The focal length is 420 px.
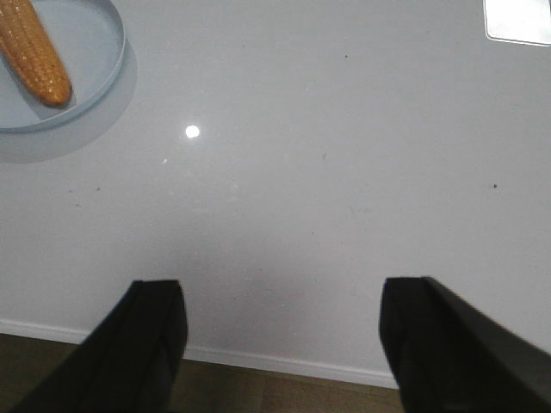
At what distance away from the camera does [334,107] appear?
402 mm

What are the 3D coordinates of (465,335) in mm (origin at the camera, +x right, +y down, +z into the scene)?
(37, 27, 83)

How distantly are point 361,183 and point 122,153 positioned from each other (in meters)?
0.21

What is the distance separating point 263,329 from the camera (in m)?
0.32

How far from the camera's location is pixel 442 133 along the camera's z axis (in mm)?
392

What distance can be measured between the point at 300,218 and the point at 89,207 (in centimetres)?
17.7

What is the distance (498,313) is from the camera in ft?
1.07

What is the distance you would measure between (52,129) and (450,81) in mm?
378

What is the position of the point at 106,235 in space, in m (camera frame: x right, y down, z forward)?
(-0.135, 0.031, 0.347)

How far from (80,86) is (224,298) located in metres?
0.25

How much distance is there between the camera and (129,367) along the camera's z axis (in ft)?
0.26

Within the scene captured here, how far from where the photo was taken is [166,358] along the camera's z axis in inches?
3.56

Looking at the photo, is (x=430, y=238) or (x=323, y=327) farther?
(x=430, y=238)

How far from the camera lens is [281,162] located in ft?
1.24

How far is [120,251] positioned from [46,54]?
0.19 meters

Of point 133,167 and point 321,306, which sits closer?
point 321,306

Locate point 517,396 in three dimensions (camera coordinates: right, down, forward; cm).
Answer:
(3.9, 3.2, 6.8)

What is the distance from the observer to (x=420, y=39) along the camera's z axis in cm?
43.8

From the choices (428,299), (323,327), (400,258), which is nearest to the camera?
(428,299)

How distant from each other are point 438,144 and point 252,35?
213mm

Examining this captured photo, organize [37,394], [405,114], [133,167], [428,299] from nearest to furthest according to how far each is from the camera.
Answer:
[37,394] < [428,299] < [133,167] < [405,114]

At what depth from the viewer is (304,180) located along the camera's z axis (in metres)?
0.37

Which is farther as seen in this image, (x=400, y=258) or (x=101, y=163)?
(x=101, y=163)
